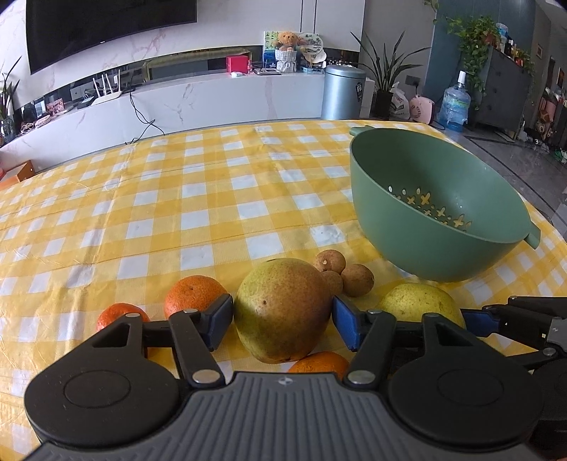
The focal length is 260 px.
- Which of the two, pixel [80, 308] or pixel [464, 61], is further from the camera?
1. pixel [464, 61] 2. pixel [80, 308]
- 1.
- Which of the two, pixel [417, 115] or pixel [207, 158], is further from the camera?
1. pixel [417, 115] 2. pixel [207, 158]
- 1.
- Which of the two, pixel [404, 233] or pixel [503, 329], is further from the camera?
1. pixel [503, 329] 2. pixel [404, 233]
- 2.
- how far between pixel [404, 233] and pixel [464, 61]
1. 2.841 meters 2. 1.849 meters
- 1.
